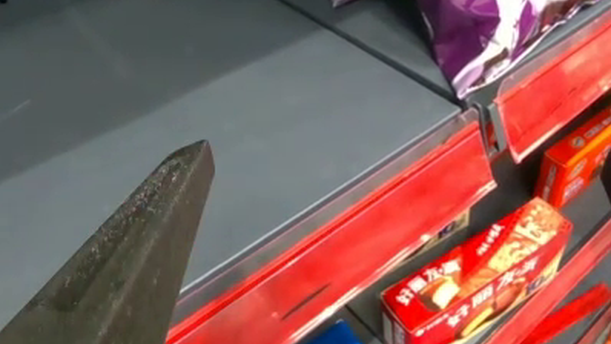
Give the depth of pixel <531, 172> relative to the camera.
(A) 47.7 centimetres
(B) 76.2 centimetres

(B) 76.2 centimetres

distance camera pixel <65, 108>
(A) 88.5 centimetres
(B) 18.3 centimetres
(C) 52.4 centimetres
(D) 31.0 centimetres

(D) 31.0 centimetres

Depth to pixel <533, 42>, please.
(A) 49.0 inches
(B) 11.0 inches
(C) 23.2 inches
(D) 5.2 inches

(B) 11.0 inches

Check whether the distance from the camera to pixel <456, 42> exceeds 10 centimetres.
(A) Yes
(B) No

(A) Yes

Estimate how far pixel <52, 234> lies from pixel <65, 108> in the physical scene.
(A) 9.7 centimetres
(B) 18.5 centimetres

(A) 9.7 centimetres

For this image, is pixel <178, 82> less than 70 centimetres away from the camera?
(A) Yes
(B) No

(A) Yes

